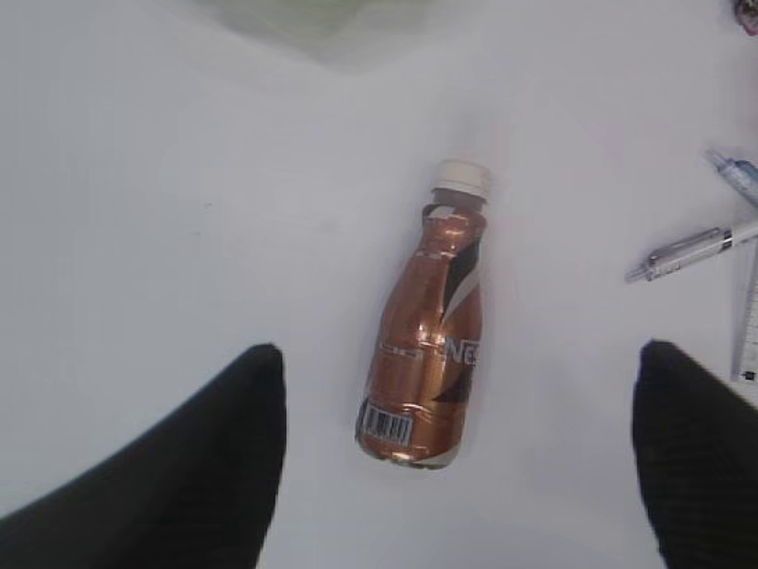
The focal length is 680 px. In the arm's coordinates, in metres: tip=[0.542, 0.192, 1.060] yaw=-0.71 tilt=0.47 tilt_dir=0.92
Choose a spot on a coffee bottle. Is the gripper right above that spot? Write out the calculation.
Coffee bottle: pixel (424, 352)
Going straight down, the gripper lands at: (465, 316)
Offset right in the image ~ -0.021 m
Offset up in the image ~ -0.018 m
Image right, in the arm's axes = (cos(yaw), sin(yaw)) = (cos(-0.71), sin(-0.71)) = (0.758, -0.652)
Image up, in the arm's axes = (-sin(yaw), cos(yaw)) = (0.652, 0.758)
Move = offset right * image right + offset up * image up = -0.021 * (0.758, -0.652) + (-0.018) * (0.652, 0.758) = (-0.028, 0.000) m
Goal = tip + move = (0.542, 0.192) + (-0.028, 0.000) = (0.514, 0.192) m
Length of the move = sqrt((-0.028)**2 + 0.000**2) = 0.028 m
Lined up (within 0.02 m)? 0.028 >= 0.02, so no
